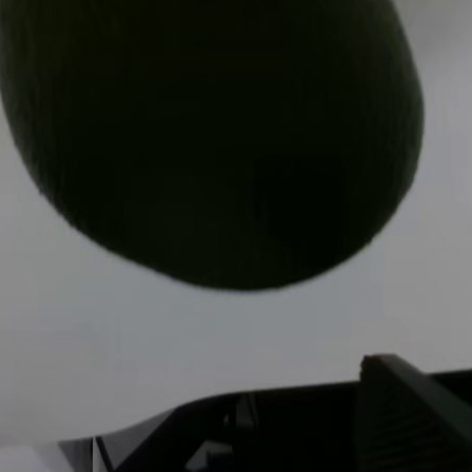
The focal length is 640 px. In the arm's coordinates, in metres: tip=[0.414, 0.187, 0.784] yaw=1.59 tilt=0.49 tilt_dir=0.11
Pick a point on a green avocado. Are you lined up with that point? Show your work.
Green avocado: at (218, 119)
Where the gripper would land: (150, 131)
Error right in the image ≈ 0.007 m
Error up in the image ≈ 0.053 m
Image right, in the arm's axes = (cos(yaw), sin(yaw)) = (cos(1.59), sin(1.59)) = (-0.019, 1.000)
Image up, in the arm's axes = (-sin(yaw), cos(yaw)) = (-1.000, -0.019)
Move = error right * image right + error up * image up = 0.007 * (-0.019, 1.000) + 0.053 * (-1.000, -0.019) = (-0.053, 0.006) m
Target = tip + move = (0.414, 0.187) + (-0.053, 0.006) = (0.361, 0.193) m
Distance to move = sqrt((-0.053)^2 + 0.006^2) = 0.053 m
Lined up (within 0.02 m)? 0.053 >= 0.02, so no
